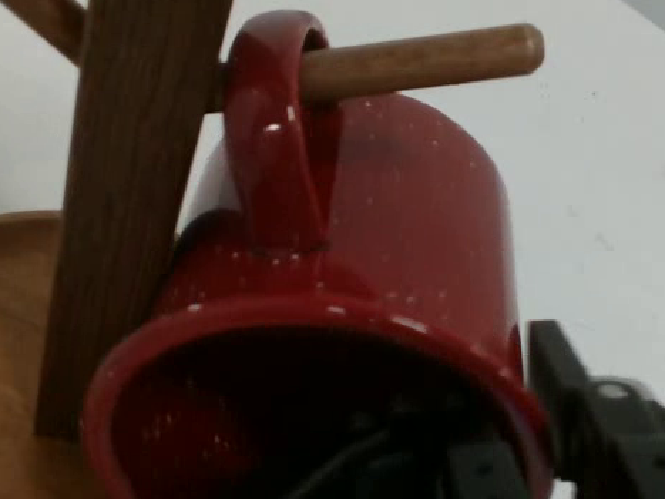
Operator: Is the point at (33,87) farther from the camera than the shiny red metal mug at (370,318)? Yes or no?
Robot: yes
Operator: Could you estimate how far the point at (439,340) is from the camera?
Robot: 14.2 centimeters
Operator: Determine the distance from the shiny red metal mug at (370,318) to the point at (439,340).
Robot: 1.2 centimeters
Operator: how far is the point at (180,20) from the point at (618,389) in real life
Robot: 9.4 centimeters
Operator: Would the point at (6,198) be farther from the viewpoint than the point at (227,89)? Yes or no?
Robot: yes
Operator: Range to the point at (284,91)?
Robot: 14.7 centimeters
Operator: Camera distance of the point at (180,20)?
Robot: 13.9 centimeters
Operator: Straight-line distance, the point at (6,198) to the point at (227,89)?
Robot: 19.4 centimeters
